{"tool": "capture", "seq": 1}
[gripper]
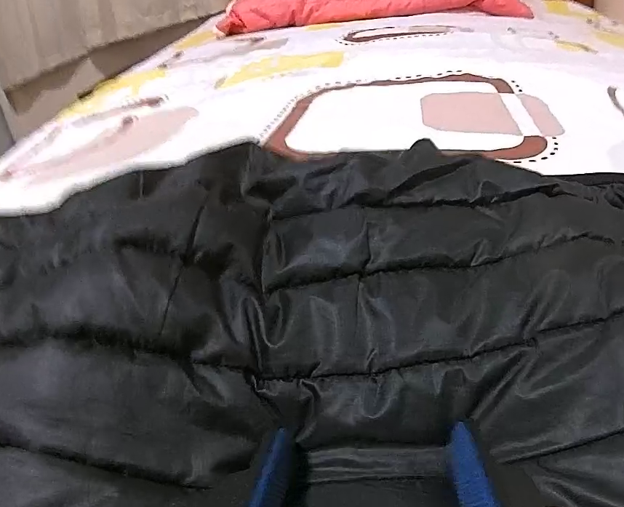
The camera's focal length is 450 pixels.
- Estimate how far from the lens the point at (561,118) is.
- 332 mm or so.
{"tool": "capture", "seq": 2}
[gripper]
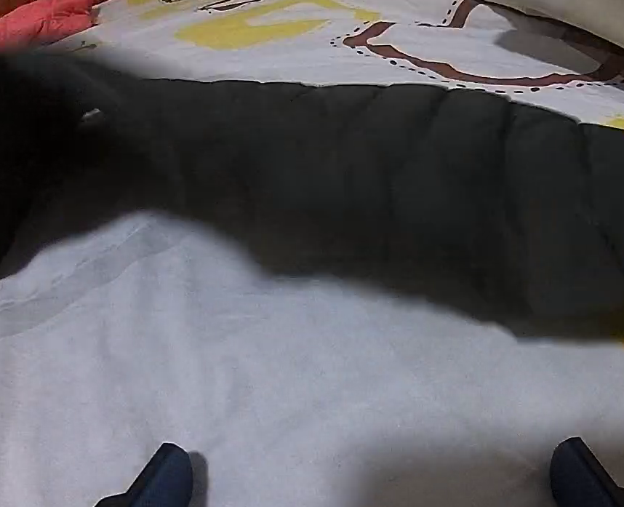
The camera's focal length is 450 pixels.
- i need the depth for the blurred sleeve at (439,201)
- I'd estimate 139 mm.
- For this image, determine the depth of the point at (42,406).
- 118 mm.
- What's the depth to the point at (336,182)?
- I'd estimate 158 mm.
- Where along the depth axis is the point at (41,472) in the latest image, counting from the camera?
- The depth is 99 mm.
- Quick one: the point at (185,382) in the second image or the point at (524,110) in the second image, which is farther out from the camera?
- Farther: the point at (524,110) in the second image
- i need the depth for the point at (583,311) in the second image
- It's roughly 107 mm from the lens.
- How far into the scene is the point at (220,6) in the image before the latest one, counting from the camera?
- Roughly 1548 mm.
